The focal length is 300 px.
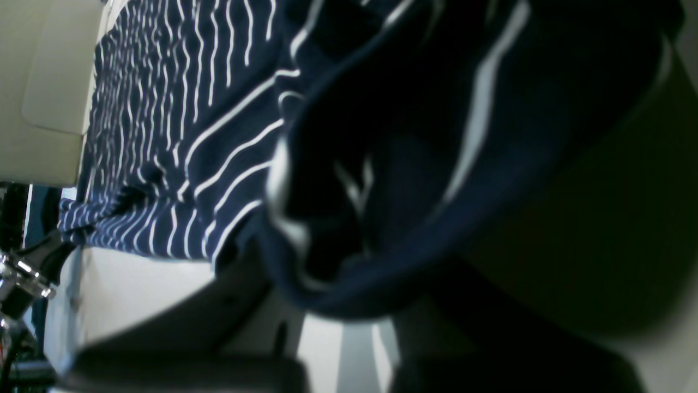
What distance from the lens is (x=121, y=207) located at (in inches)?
13.13

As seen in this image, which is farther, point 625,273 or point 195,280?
point 195,280

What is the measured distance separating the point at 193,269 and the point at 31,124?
568mm

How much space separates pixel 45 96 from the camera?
53.5cm

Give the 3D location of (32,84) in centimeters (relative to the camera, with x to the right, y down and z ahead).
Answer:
(-56.8, -20.2, 52.4)

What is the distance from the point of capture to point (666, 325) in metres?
0.07

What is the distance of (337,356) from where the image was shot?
0.14 metres

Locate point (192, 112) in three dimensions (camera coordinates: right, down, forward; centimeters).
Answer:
(-13.6, -7.3, 25.9)

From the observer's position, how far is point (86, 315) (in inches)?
15.78

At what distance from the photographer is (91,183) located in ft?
1.54

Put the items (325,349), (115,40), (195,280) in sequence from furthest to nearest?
(115,40) > (195,280) > (325,349)

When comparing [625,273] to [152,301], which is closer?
[625,273]

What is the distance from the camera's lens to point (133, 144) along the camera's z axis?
0.35 meters

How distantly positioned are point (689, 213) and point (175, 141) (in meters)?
0.32

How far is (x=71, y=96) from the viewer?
1.839 ft

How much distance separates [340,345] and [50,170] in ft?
2.21

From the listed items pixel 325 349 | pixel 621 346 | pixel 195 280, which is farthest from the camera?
pixel 195 280

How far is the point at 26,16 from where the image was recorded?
0.52 meters

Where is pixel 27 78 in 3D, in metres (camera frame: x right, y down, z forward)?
(-0.573, -0.211, 0.520)

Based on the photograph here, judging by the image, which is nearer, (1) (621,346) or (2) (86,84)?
(1) (621,346)

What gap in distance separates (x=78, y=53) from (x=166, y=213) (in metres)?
0.57

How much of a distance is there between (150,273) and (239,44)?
0.716 feet

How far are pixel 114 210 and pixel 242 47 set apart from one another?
262 millimetres
